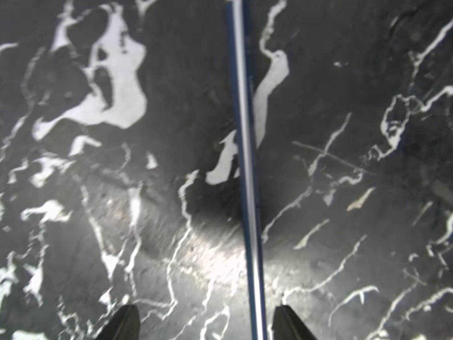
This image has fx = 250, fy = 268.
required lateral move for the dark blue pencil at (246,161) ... Right
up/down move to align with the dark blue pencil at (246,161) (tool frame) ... Up: 5.0 cm
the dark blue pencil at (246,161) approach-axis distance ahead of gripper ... 2.6 cm
